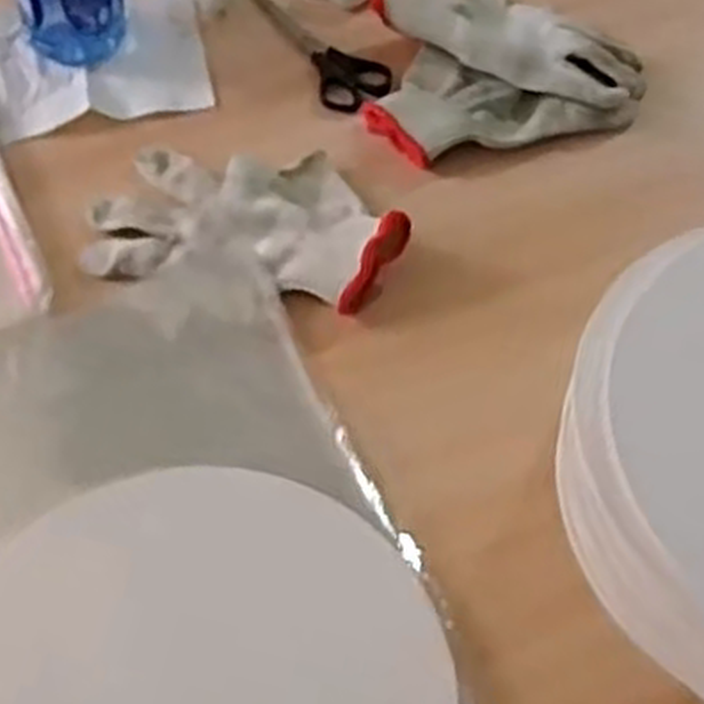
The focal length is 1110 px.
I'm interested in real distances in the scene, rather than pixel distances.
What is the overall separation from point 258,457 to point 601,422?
0.183 metres

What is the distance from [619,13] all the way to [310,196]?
291 mm

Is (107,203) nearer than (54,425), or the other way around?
(54,425)

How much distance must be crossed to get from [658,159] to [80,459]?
398mm

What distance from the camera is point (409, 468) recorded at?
58.2 cm

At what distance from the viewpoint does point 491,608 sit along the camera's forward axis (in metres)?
0.541

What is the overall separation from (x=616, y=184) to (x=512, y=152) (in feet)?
0.228

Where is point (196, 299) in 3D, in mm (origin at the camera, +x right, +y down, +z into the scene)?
(-87, -31, 639)

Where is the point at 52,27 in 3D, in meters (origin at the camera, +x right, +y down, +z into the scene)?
(-0.199, -0.216, 0.738)

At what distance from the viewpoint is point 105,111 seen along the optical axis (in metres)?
0.724

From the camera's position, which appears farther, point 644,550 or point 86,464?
point 86,464

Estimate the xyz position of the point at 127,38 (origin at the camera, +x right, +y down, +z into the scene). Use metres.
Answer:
(-0.158, -0.220, 0.772)

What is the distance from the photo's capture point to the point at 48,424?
59.7cm

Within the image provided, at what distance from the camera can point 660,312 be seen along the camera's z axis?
0.533 meters

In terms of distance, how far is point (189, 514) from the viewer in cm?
57.0

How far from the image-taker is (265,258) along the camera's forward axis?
650 mm

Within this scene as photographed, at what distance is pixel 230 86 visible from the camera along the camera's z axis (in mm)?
750

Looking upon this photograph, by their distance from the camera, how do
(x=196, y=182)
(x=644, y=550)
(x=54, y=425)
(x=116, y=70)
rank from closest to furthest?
(x=644, y=550), (x=54, y=425), (x=196, y=182), (x=116, y=70)

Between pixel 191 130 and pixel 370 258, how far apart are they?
174 mm

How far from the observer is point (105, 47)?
76.5 cm

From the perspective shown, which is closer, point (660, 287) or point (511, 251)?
point (660, 287)

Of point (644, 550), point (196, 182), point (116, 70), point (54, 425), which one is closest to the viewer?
point (644, 550)

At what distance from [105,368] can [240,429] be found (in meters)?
0.083
